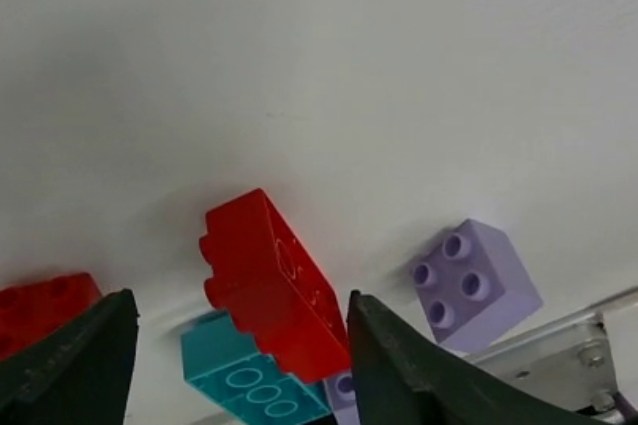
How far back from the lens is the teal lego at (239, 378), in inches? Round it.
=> I'd estimate 9 inches.
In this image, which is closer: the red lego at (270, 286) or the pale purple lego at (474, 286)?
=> That would be the red lego.
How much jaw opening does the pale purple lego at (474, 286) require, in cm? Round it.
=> It's about 4 centimetres across.
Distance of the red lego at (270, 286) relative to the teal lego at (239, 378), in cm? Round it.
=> Roughly 6 centimetres.
